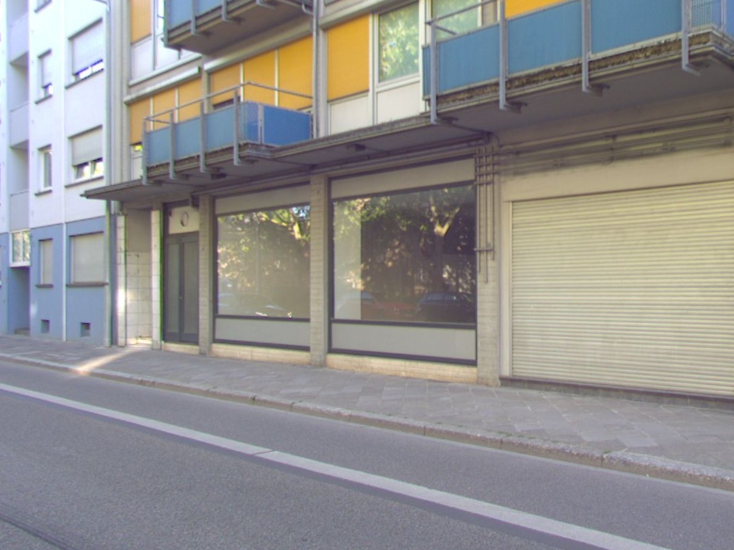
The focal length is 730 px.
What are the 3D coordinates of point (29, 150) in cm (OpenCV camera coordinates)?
(-1049, -381, 2470)

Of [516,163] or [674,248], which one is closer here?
[674,248]

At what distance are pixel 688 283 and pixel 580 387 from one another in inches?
77.3

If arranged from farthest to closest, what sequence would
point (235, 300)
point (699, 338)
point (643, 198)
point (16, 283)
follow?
1. point (16, 283)
2. point (235, 300)
3. point (643, 198)
4. point (699, 338)

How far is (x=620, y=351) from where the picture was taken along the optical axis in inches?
350

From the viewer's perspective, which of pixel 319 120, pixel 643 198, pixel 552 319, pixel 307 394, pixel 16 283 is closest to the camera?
pixel 643 198

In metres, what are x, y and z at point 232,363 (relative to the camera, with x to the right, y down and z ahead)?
(-2.62, 1.72, 15.06)

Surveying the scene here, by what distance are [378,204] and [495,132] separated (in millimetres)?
3754

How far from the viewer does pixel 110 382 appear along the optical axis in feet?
46.4

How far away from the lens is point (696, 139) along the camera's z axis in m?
8.00

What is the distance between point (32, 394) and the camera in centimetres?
1219

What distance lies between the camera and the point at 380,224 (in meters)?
19.6

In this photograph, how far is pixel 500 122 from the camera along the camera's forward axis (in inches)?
379

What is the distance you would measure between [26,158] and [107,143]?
8894 mm

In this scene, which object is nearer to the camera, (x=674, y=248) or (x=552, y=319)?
(x=674, y=248)

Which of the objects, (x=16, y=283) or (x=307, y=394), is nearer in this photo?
(x=307, y=394)

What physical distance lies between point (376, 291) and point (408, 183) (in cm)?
788

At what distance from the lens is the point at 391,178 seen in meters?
12.1

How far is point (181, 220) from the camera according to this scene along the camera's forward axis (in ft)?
57.6

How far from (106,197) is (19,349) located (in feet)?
18.5

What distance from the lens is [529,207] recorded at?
9.95m

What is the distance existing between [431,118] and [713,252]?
3.80m

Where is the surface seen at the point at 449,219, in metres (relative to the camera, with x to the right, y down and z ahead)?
(2.35, -1.50, 20.57)
